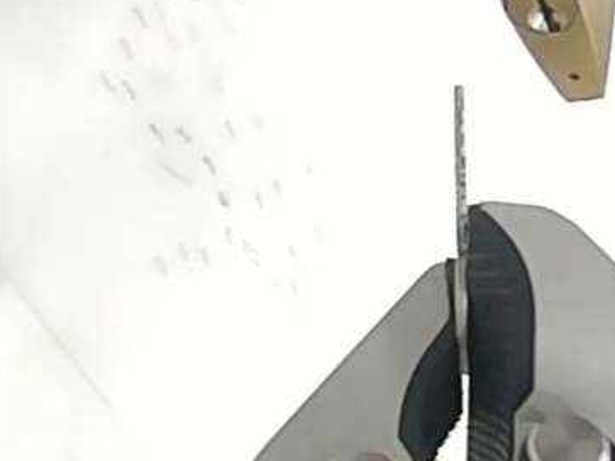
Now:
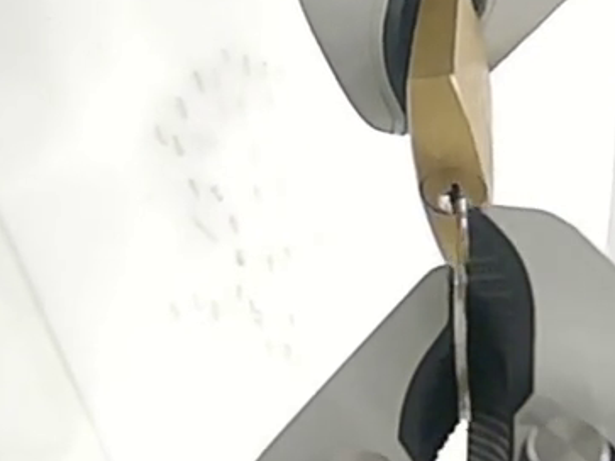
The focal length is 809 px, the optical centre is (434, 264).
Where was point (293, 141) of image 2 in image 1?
[263, 62]
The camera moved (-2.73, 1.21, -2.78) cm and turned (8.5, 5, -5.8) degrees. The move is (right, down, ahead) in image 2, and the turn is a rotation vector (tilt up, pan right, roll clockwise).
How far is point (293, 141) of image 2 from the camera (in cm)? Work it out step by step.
Match in image 1: (263, 62)
Lens distortion: small
Corrected for the turn = (263, 62) rotated by (-8.5, -5, 5.8) degrees = (209, 163)
Parallax in x = 209 − 293 = -84 px
Pixels from centre = 209 − 434 = -225 px
Depth = (focal length × move right − pixels from centre × move ahead) ÷ parallax = (809 × (-2.73) − (-225) × (-2.78)) ÷ (-84) = (-2208.57 − 625.5) ÷ (-84) = -2834.07 ÷ (-84) = 33.7 cm
